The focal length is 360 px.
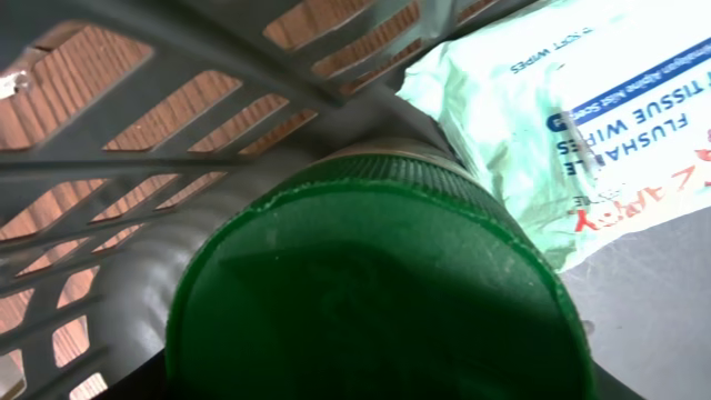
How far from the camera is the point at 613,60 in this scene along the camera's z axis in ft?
0.321

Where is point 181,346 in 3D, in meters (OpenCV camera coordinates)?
(-0.031, 0.026, 0.064)

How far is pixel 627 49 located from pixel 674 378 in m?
0.119

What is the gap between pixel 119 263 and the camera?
14.3cm

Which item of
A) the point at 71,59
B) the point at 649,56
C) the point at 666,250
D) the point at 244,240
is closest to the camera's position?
the point at 244,240

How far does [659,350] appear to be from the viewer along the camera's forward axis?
129 millimetres

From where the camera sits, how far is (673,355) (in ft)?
0.423

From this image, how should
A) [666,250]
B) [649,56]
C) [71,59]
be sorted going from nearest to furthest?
[649,56] < [666,250] < [71,59]

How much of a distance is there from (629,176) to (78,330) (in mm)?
203

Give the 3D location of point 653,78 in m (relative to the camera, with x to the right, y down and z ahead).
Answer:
(0.079, -0.033, 0.095)

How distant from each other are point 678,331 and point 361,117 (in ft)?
0.445

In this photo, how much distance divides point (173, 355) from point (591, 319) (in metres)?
0.137

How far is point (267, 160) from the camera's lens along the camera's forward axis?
13.4 cm

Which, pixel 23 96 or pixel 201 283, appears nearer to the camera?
pixel 201 283

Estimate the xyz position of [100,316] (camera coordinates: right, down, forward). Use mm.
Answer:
(-105, 47, 147)

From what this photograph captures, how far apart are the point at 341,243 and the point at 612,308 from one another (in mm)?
122

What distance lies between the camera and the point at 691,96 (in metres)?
0.094

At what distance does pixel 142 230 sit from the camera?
137mm

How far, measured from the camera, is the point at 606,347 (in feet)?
0.433

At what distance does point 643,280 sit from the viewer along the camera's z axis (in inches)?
4.93

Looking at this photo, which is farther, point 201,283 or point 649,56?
point 649,56

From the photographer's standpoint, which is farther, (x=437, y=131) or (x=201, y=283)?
(x=437, y=131)

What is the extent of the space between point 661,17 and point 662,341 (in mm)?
109
